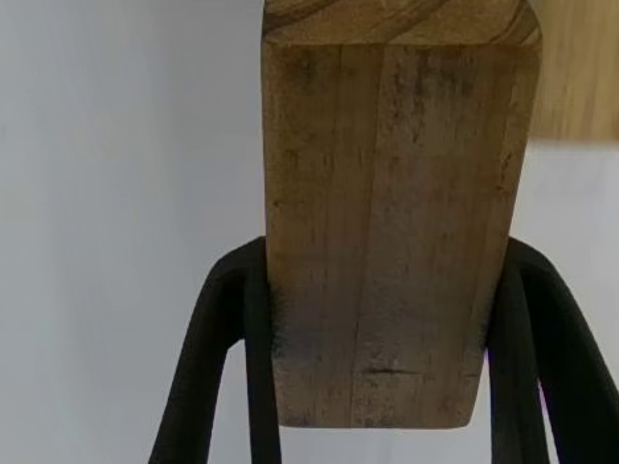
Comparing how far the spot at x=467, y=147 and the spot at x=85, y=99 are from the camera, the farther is the spot at x=85, y=99.
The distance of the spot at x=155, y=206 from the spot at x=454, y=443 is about 128 mm.
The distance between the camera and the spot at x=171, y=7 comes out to 235 mm.
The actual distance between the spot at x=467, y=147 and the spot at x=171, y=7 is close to 148 mm.
